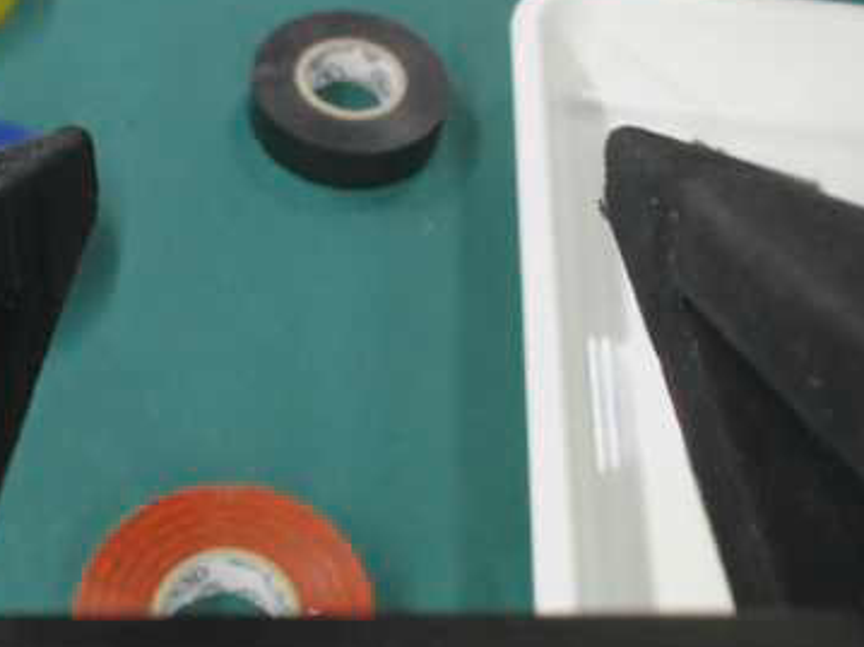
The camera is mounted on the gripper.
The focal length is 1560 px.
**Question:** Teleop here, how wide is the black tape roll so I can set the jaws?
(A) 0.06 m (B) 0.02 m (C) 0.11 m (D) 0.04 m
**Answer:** A

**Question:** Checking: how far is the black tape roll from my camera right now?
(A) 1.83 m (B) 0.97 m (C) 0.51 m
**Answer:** C

